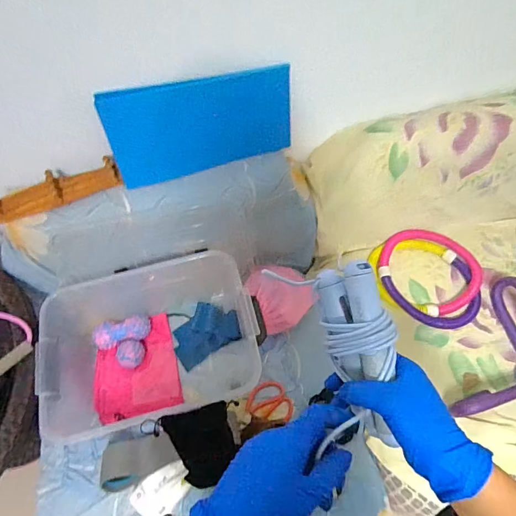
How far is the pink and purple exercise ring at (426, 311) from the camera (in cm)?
112.0
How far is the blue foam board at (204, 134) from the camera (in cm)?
87.2
